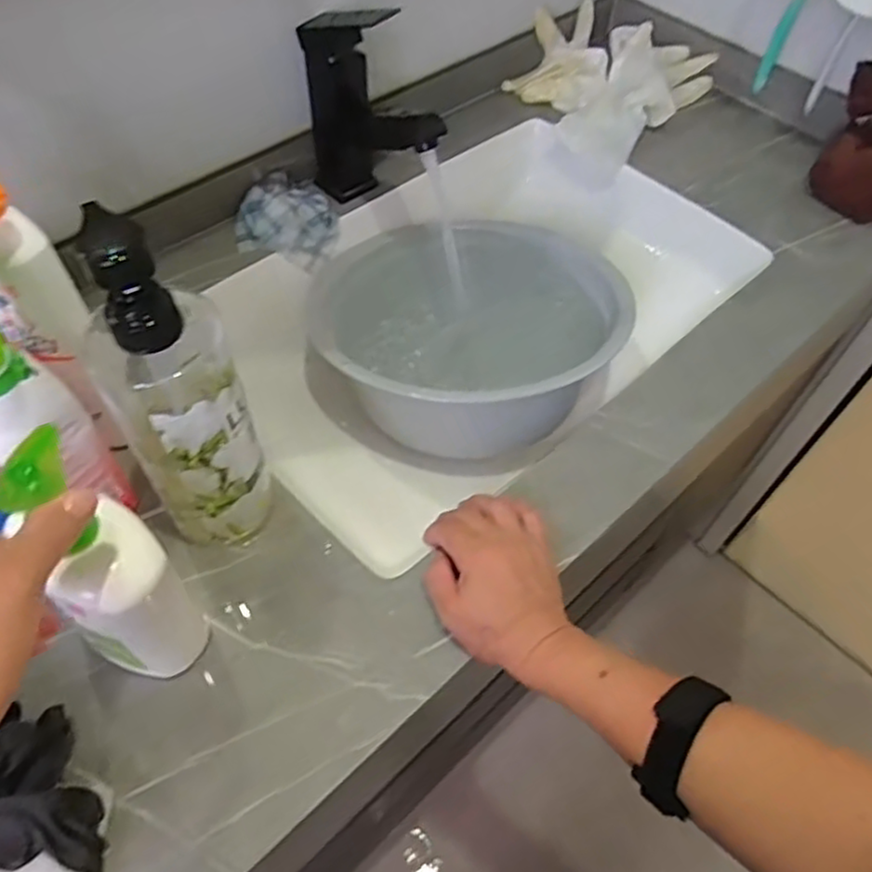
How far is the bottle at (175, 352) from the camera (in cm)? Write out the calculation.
Edge pixels: (96, 203), (208, 543)
Physical size: about 21.7 cm
Size in the image = sqrt((208 - 96)^2 + (543 - 203)^2) = 358 px
Focal length: about 700 px
Depth = focal length * physical size / size in the image = 700 * 21.7 / 358 = 42.4 cm
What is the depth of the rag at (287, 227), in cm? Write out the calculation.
Edge pixels: (238, 206), (338, 235)
Physical size: about 10.8 cm
Size in the image = sqrt((338 - 238)^2 + (235 - 206)^2) = 104 px
Depth = focal length * physical size / size in the image = 700 * 10.8 / 104 = 72.7 cm
